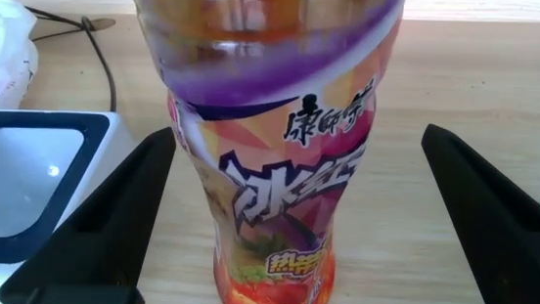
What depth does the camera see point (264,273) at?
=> 124 mm
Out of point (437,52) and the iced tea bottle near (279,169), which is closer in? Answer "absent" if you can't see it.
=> the iced tea bottle near (279,169)
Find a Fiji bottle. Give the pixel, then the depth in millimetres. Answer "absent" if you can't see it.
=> absent
